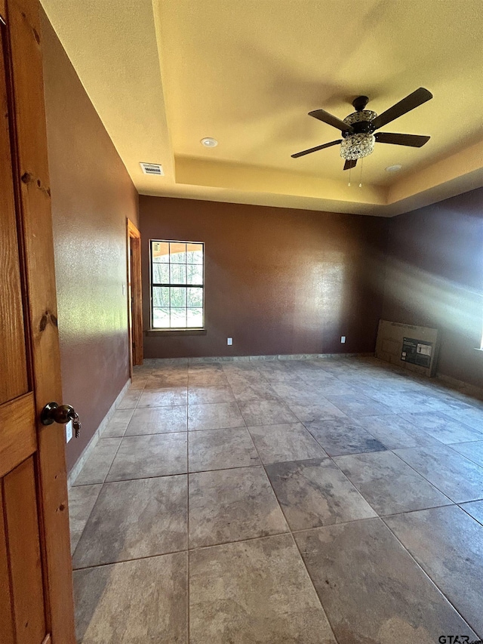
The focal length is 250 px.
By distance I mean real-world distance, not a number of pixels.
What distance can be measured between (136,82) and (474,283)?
4.50 meters

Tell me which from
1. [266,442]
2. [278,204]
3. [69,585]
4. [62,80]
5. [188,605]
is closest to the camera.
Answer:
[69,585]

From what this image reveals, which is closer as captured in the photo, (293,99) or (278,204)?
(293,99)

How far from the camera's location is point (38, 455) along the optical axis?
0.71 metres

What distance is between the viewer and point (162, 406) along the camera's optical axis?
111 inches

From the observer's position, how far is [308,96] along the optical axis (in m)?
2.24

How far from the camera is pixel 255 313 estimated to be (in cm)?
459

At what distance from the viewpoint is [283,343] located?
15.7 feet

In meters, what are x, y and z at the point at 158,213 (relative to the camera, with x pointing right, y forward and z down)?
(-1.33, 4.07, -1.75)

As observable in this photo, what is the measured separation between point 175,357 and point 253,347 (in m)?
1.40

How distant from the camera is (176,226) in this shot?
4.14 meters

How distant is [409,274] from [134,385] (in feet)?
16.1

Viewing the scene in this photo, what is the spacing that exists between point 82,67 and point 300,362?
174 inches

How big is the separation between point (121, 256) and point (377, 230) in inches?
182

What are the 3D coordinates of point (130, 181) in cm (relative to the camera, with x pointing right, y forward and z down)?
(-148, 339, -188)

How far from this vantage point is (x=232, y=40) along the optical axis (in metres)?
1.76

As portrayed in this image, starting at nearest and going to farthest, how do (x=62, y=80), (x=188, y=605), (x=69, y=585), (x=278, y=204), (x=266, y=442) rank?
(x=69, y=585)
(x=188, y=605)
(x=62, y=80)
(x=266, y=442)
(x=278, y=204)

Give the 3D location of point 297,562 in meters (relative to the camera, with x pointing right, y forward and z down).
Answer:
(0.27, 1.22, 1.16)

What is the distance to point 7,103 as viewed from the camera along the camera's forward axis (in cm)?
61

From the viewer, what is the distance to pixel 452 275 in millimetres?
3816

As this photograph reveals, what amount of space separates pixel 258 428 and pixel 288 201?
11.5 feet

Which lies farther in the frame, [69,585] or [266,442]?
[266,442]

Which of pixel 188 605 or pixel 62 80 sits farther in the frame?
pixel 62 80
